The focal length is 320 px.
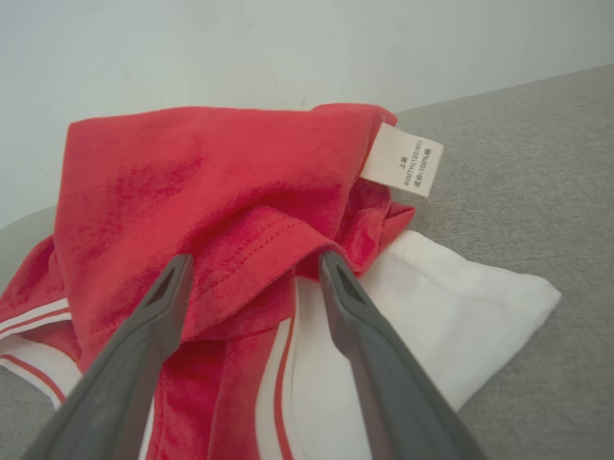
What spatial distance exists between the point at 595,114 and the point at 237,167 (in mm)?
266

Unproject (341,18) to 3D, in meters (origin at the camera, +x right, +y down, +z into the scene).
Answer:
(0.048, -0.300, 0.475)

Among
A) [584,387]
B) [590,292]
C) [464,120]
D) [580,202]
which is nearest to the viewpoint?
[584,387]

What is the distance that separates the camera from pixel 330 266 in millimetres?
102

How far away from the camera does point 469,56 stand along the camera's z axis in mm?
490

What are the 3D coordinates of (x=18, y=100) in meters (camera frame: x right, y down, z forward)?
(-0.561, -0.257, 0.556)

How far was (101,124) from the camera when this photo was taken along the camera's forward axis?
0.124m

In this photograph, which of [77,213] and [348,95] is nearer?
[77,213]

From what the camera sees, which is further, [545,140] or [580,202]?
[545,140]

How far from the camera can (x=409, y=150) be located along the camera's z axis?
6.14 inches

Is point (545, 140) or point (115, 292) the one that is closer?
point (115, 292)

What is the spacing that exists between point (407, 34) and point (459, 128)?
28.1 centimetres

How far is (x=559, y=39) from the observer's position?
471 millimetres

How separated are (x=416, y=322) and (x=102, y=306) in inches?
5.08

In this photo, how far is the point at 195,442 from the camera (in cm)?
10.7

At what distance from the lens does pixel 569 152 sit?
0.210 metres

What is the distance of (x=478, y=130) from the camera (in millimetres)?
268

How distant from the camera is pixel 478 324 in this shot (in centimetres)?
12.5

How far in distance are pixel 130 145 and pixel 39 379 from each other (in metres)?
0.152

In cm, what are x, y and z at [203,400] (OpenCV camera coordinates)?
(-4.1, 6.9, 11.7)

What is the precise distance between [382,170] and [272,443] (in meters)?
0.123

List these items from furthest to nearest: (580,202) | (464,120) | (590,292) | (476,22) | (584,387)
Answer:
1. (476,22)
2. (464,120)
3. (580,202)
4. (590,292)
5. (584,387)

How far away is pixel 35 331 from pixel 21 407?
0.052 meters
